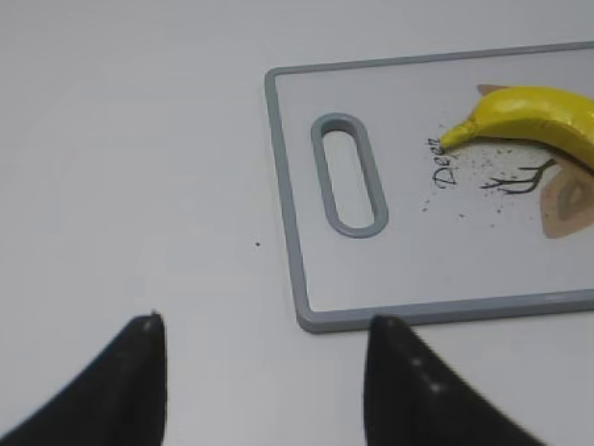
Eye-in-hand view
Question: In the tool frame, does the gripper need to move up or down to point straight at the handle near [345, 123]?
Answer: down

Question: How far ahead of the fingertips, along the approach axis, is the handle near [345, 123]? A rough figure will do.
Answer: 0.35 m

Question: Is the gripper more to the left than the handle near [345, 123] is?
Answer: yes

